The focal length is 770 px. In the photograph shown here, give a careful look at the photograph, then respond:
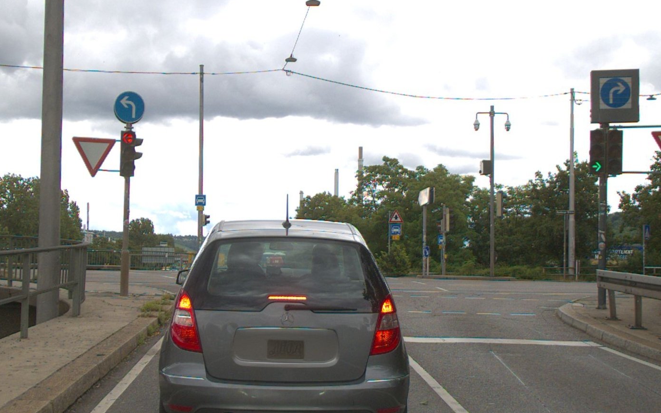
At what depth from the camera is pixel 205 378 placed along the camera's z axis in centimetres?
493

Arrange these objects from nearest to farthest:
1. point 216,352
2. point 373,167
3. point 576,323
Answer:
1. point 216,352
2. point 576,323
3. point 373,167

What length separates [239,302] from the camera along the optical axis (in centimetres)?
513

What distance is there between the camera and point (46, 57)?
1144cm

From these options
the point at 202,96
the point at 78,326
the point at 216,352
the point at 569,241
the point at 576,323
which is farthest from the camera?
the point at 569,241

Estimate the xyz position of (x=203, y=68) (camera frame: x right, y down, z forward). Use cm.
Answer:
(-770, -793, 4644)

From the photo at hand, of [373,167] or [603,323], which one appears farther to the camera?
[373,167]

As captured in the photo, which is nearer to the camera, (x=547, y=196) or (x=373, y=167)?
(x=547, y=196)

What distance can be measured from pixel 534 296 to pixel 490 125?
10.7 meters

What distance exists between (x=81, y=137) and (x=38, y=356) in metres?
7.83

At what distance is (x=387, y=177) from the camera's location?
257ft

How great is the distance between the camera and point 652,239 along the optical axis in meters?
53.0

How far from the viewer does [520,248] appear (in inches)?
2101

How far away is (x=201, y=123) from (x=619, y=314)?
3517 cm

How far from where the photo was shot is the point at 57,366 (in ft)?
23.4

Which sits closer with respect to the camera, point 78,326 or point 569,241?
point 78,326

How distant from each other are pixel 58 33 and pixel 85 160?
3.78 meters

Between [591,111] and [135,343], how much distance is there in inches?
418

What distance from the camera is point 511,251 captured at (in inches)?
2013

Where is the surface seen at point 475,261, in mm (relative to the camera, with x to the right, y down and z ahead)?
(9300, 3351, 49800)

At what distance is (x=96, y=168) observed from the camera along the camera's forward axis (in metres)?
14.9

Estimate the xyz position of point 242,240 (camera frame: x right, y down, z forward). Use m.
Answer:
(-0.60, 0.22, 5.21)

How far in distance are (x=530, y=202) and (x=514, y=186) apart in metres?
4.47
